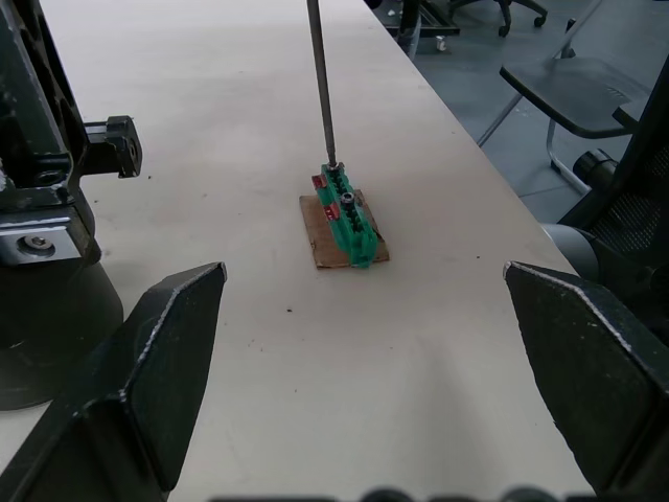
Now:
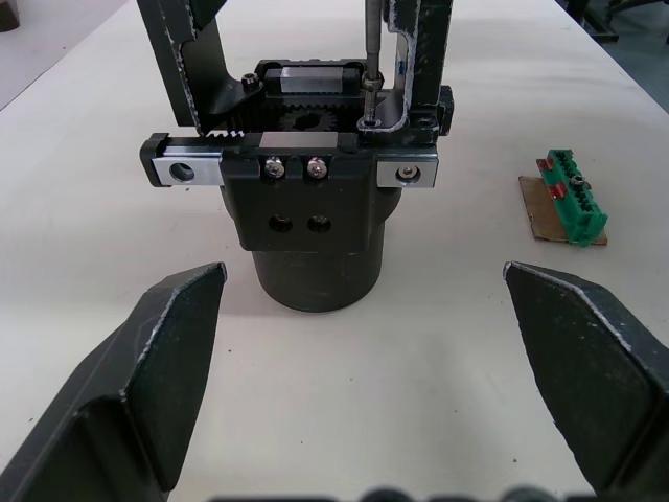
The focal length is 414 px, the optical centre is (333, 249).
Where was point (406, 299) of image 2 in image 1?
hidden
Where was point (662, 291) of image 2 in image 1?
[435, 306]
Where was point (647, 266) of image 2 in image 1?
[424, 280]
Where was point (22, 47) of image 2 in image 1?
out of view
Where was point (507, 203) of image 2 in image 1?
[289, 228]
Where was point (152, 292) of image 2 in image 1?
on the gripper
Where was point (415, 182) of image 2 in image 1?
[55, 261]
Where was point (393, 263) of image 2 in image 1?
hidden
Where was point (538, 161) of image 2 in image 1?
[314, 178]
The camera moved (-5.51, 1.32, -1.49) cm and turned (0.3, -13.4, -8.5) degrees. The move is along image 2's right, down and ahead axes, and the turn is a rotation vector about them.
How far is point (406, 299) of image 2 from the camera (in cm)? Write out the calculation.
In image 1: hidden, so can't triangulate
Depth by eye ≈ 14.9 cm
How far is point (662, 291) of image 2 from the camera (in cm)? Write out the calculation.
In image 1: (435, 306)
Lens distortion: small
Corrected for the turn = (435, 306) rotated by (-0.3, 13.4, 8.5) degrees = (535, 337)
Shift in x = 535 - 662 = -127 px
Pixels from centre = 535 - 333 = 202 px
Depth = (focal length · move right - pixels from centre · move ahead) / shift = (414 · (-5.51) - 202 · (-1.49)) / (-127) = (-2281.14 - (-300.98)) / (-127) = -1980.16 / (-127) = 15.6 cm
